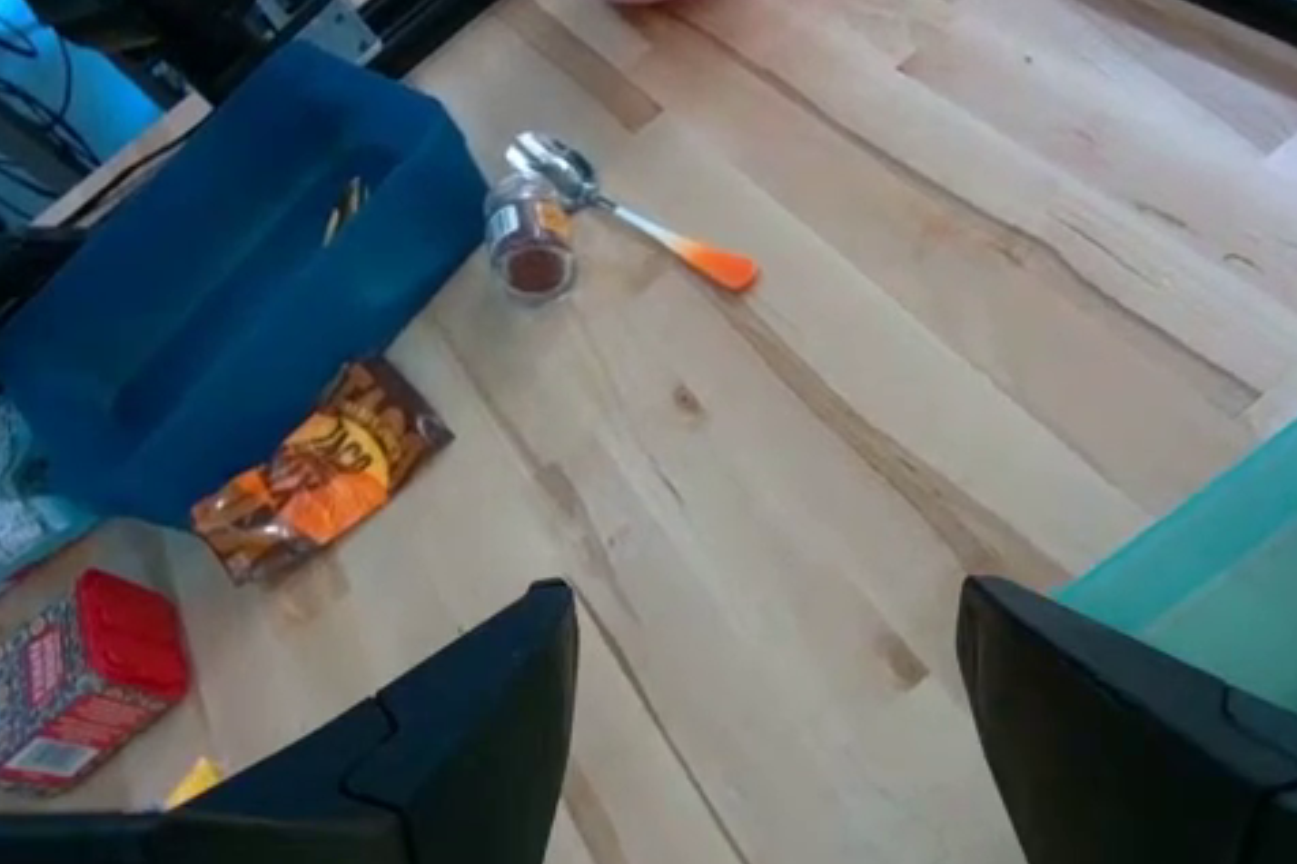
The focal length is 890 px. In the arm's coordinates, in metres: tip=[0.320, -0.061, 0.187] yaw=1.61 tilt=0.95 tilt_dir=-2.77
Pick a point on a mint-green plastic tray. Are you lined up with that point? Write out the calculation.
Mint-green plastic tray: at (1249, 587)
Going straight down, the gripper lands at: (1004, 838)
Gap right in the image ≈ 0.083 m
Gap up in the image ≈ 0.067 m
Image right, in the arm's axes = (cos(yaw), sin(yaw)) = (cos(1.61), sin(1.61)) = (-0.039, 0.999)
Image up, in the arm's axes = (-sin(yaw), cos(yaw)) = (-0.999, -0.039)
Move = gap right × image right + gap up × image up = 0.083 × (-0.039, 0.999) + 0.067 × (-0.999, -0.039) = (-0.070, 0.080) m
Target = tip + move = (0.320, -0.061) + (-0.070, 0.080) = (0.250, 0.019) m
Distance to move = √((-0.070)² + 0.080²) = 0.106 m
Lined up (within 0.02 m)? 0.106 ≥ 0.02, so no
